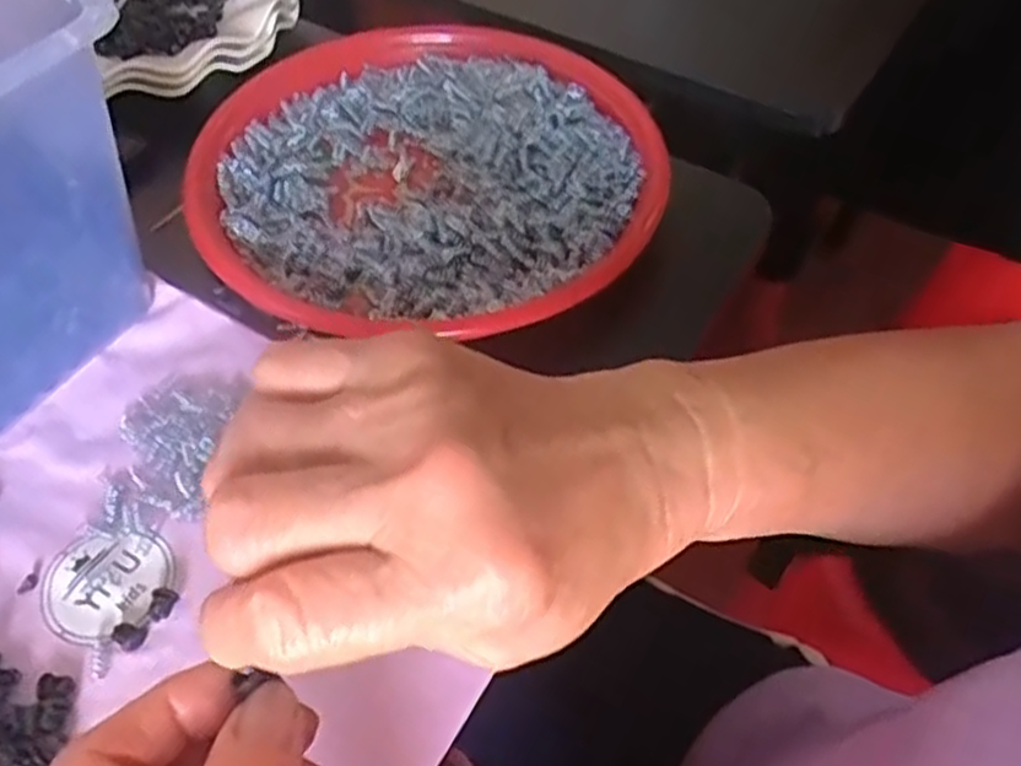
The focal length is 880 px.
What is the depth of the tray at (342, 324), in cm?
46.1
